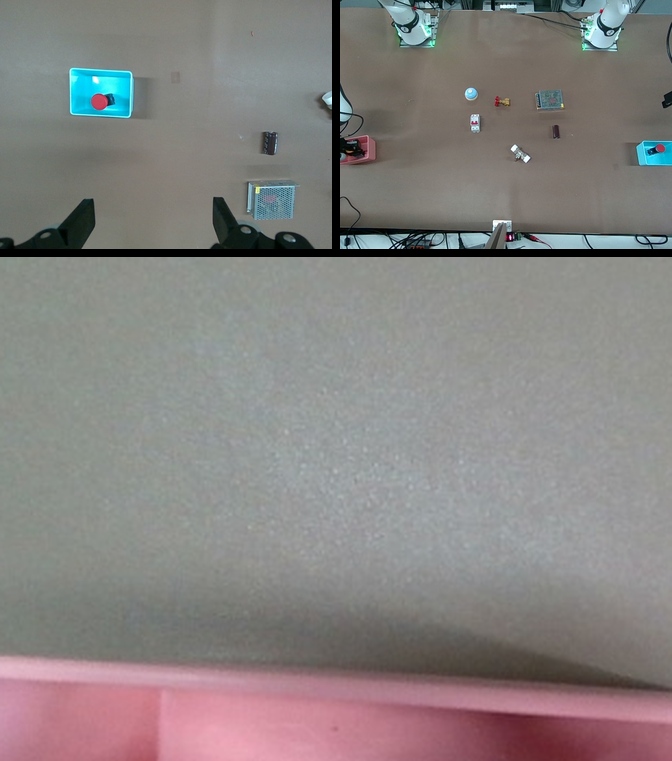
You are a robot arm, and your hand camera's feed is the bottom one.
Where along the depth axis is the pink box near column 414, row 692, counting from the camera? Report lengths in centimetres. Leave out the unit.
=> 13.2
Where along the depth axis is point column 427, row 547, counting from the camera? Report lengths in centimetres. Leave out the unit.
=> 19.3
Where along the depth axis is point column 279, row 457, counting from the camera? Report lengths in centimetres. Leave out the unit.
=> 20.0
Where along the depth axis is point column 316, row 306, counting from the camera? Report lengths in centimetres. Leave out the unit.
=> 20.1
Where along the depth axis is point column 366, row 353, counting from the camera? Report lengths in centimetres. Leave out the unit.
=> 19.8
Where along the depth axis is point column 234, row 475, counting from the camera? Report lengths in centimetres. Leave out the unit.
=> 20.1
